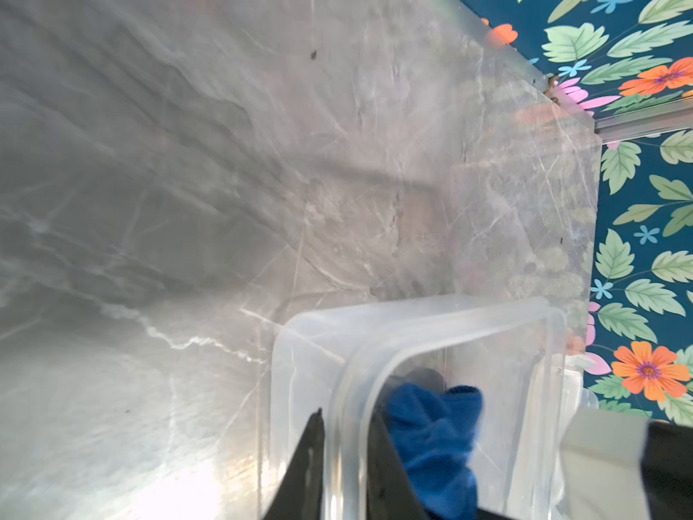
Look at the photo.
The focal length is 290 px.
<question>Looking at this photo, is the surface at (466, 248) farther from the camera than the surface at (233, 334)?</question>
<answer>yes</answer>
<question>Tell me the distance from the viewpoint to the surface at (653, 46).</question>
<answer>approx. 298 millimeters</answer>
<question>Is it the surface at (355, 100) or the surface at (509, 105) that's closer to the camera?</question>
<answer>the surface at (355, 100)</answer>
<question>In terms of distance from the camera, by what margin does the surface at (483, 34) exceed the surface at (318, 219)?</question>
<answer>approx. 87 millimeters</answer>
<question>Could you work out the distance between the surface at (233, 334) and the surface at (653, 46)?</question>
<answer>approx. 469 millimeters</answer>
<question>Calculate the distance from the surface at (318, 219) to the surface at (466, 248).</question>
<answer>approx. 141 millimeters</answer>
